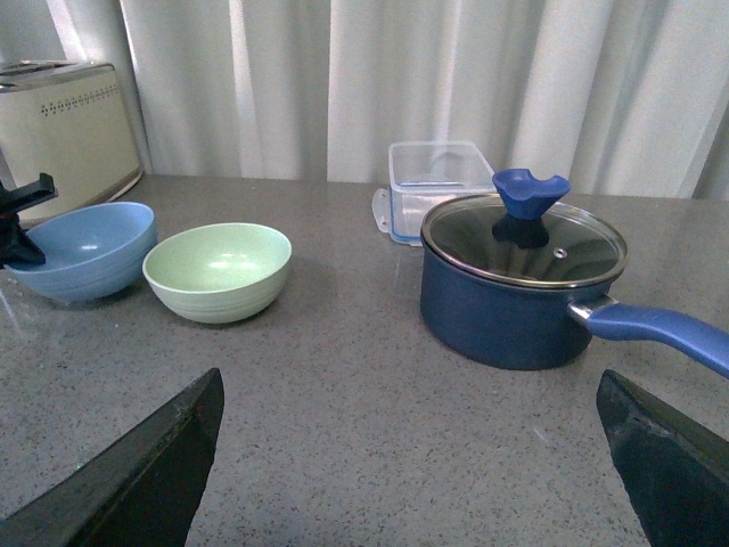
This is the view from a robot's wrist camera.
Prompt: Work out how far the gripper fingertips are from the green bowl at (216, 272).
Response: It's 41.8 centimetres.

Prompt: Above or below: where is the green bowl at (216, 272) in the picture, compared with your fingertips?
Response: The green bowl at (216, 272) appears above the fingertips in the picture.

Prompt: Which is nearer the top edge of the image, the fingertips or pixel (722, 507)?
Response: The fingertips are nearer the top of the image than pixel (722, 507).

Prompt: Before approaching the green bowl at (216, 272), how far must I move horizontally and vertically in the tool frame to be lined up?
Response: The gripper should go 16.7 centimetres left and 16.6 centimetres down.

